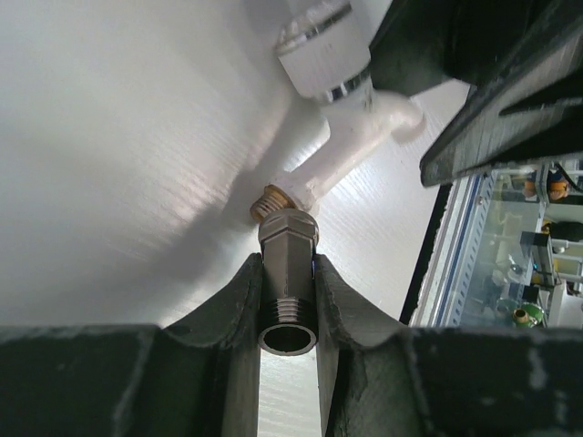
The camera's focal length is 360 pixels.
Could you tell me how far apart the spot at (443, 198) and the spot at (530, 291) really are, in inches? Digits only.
21.0

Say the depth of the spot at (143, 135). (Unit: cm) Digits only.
12.5

